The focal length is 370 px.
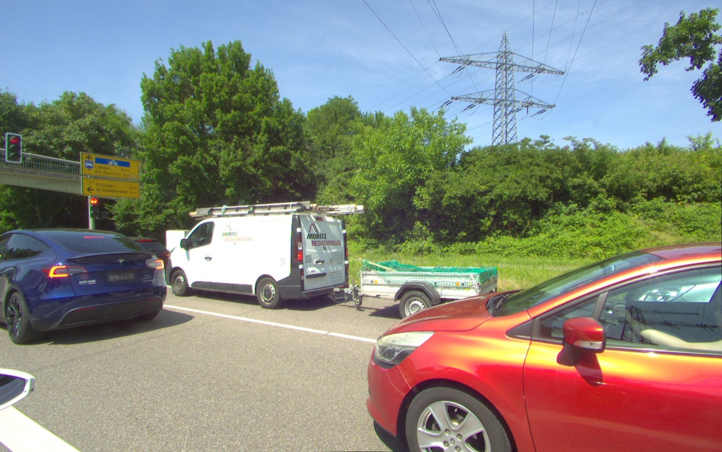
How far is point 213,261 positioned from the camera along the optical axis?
859 cm

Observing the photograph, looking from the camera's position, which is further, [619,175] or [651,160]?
[651,160]

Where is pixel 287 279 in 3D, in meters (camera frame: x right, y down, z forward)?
(-1.46, 0.88, 7.33)

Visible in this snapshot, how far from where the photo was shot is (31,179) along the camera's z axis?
28.0 meters

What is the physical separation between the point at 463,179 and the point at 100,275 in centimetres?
1696

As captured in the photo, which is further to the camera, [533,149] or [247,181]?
[247,181]

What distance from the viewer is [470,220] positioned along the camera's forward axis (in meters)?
18.5

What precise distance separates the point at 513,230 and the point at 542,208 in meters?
2.00

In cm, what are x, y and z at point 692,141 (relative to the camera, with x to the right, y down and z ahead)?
(1790, -476, 2000)

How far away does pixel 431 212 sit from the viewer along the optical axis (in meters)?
19.1

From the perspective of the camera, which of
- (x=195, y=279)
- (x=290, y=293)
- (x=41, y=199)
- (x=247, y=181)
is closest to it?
(x=290, y=293)

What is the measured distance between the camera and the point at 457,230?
1845cm

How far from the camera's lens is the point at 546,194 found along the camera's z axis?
54.0 feet

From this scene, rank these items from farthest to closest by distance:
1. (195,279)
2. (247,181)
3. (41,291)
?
1. (247,181)
2. (195,279)
3. (41,291)

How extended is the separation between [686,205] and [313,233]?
60.3 ft

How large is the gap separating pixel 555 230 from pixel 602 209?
2.52 metres

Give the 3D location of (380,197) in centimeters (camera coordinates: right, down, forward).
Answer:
(98, -175, 1887)

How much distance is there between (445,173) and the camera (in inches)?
691

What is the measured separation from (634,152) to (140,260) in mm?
24788

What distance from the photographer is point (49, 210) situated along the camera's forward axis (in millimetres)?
34040

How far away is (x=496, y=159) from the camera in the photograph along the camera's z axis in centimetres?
2113

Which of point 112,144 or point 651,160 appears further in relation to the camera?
point 112,144

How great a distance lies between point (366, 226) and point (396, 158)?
6.04m
